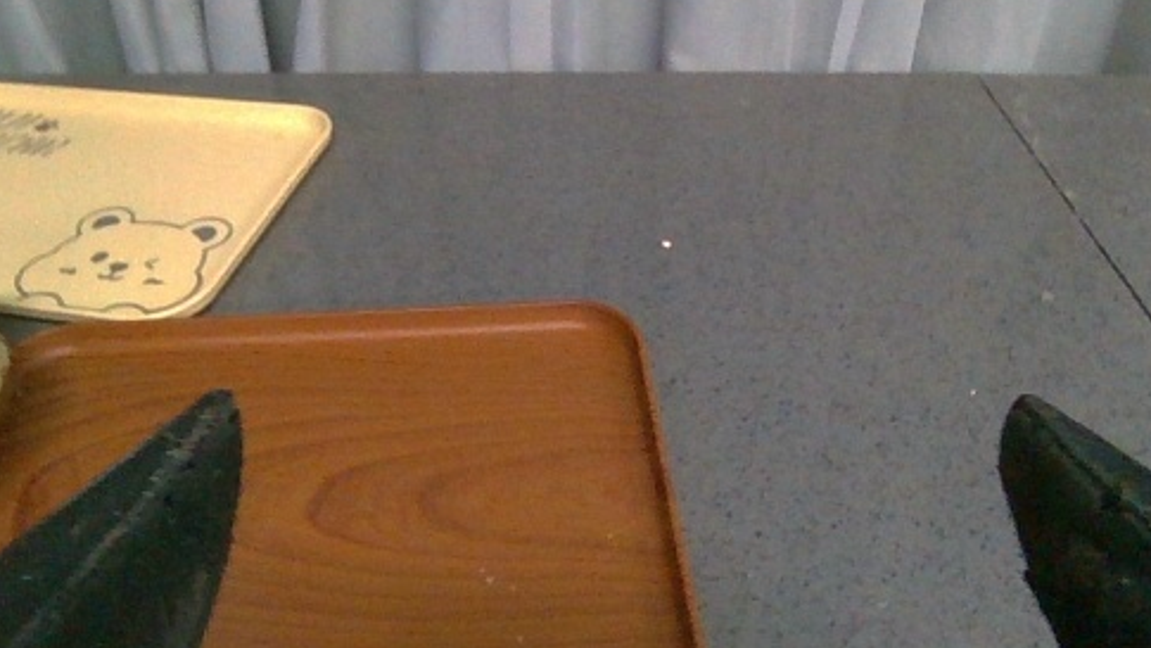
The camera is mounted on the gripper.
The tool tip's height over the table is 23.9 cm.
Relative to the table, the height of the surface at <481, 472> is 0.0 cm.
